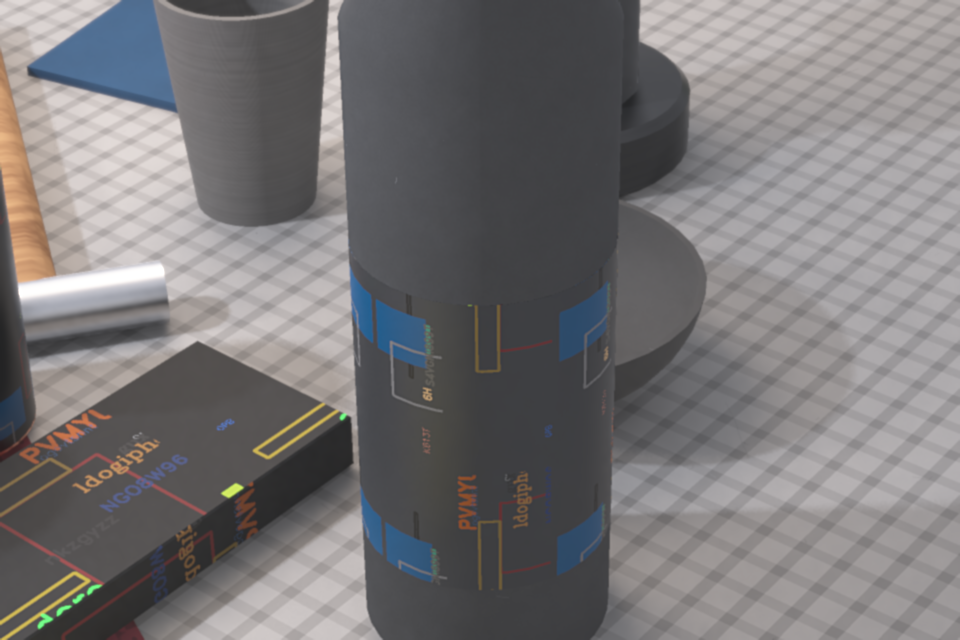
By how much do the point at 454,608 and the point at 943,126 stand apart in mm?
453

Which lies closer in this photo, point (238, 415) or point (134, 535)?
point (134, 535)

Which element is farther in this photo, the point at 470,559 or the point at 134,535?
the point at 134,535

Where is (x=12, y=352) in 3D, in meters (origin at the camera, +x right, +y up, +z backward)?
(-0.180, -0.013, -0.891)

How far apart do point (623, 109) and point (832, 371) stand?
18.4 centimetres

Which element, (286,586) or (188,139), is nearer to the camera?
(286,586)

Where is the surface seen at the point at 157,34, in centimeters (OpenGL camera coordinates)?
(-16.8, 14.9, -120.3)

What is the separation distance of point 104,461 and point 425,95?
255 millimetres

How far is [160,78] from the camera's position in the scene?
3.813ft

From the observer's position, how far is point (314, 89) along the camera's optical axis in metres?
1.027

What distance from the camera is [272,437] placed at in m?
0.878

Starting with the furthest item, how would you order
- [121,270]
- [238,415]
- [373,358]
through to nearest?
[121,270] → [238,415] → [373,358]

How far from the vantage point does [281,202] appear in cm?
104.8

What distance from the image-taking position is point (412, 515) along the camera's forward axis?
77.1 centimetres

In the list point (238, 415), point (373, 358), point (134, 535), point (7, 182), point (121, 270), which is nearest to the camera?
point (373, 358)

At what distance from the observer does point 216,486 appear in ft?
2.798

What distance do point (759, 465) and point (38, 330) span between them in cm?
30.3

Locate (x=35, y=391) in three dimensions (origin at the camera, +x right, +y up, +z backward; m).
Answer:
(-0.182, -0.029, -0.947)

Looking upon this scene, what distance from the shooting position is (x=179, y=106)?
103.2cm

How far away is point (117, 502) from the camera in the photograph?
84.6 cm

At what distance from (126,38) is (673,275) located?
0.380m

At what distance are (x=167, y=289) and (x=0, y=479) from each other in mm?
174

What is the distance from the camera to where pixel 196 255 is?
1033mm
